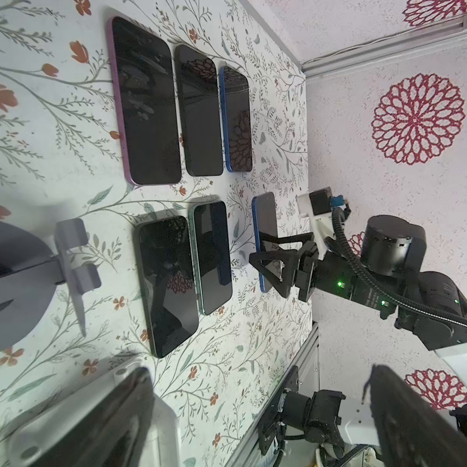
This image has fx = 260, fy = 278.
Input: From the wrist cam's point of view, where is the phone located at (140, 52) relative to the gripper's aim, horizontally and vertically (inches)?
Output: left 4.8 inches, then up 4.8 inches
Input: Is the gripper going to be short of the phone located at (140, 52) even after moving 20 inches in the direction it points?
Output: no
